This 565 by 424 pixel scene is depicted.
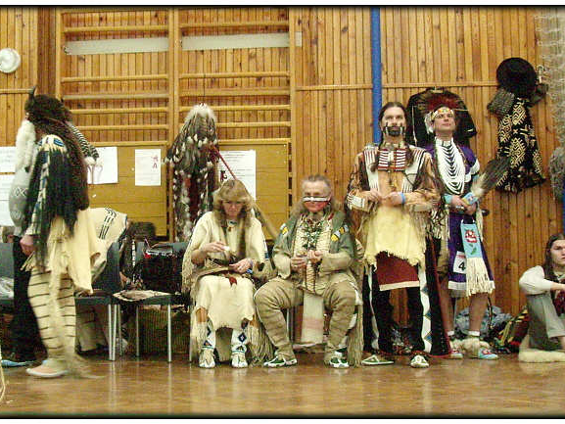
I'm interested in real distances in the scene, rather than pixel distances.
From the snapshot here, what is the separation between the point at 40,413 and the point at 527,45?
16.7 ft

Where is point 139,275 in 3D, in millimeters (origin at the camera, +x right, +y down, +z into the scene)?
(-975, 434, 5740)

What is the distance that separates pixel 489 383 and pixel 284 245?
1568 millimetres

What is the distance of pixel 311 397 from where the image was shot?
11.6ft

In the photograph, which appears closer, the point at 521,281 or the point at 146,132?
the point at 521,281

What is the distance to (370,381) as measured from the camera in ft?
13.5

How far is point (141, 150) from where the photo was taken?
22.0ft

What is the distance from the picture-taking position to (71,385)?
3.86 meters

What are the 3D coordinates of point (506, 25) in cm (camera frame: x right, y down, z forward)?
(176, -146, 673)

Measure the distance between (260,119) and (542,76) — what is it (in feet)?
7.24

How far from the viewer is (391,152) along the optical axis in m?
5.05

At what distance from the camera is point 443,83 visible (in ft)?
21.9

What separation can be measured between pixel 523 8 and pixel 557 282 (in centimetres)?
252

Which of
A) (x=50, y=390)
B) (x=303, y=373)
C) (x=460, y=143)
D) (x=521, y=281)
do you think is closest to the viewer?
(x=50, y=390)

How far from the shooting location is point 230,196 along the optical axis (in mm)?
5073

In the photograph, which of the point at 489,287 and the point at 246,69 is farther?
the point at 246,69

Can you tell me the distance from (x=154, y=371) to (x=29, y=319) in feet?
2.57

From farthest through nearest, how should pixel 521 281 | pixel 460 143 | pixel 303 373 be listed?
pixel 460 143, pixel 521 281, pixel 303 373

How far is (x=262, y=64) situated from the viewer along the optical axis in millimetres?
6855

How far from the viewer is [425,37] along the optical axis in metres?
6.74

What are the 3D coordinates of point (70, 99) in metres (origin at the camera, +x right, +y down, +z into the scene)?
(-1.72, -0.91, 6.80)

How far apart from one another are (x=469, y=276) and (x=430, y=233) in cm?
42

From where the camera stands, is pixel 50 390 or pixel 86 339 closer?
pixel 50 390
